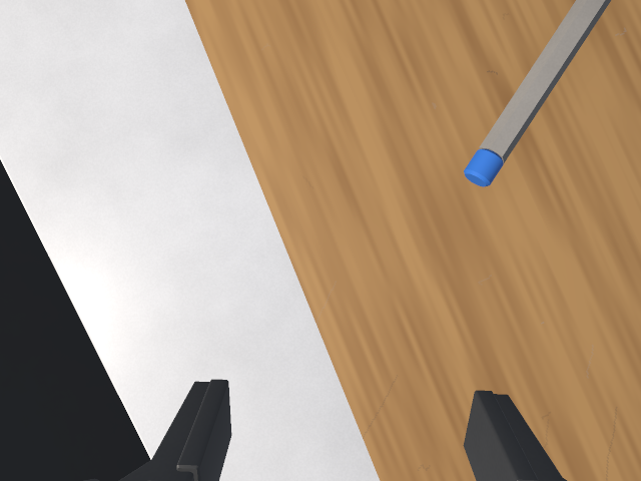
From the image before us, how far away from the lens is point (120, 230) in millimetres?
156

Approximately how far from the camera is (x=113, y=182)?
0.16m

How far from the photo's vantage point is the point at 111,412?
2.032ft

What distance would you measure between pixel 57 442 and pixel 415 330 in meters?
0.55

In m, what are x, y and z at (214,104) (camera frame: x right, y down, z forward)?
(-0.039, -0.050, 0.155)

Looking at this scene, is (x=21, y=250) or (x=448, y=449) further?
(x=21, y=250)

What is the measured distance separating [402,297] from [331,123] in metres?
0.07

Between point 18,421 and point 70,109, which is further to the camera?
point 18,421

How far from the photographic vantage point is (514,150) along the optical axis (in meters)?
0.15

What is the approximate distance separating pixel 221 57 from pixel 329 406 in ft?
0.43

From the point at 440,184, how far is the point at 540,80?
0.05 meters

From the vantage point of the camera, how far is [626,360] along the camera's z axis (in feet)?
0.47

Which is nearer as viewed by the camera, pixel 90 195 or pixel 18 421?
pixel 90 195

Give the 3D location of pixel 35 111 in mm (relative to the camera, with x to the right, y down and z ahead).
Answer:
(-109, -49, 160)

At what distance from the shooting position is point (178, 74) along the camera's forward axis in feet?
0.51

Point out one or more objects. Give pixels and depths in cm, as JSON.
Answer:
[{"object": "pencil", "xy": [534, 90], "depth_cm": 13.9}]

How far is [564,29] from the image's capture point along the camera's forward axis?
140mm

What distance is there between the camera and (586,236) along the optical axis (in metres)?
0.14
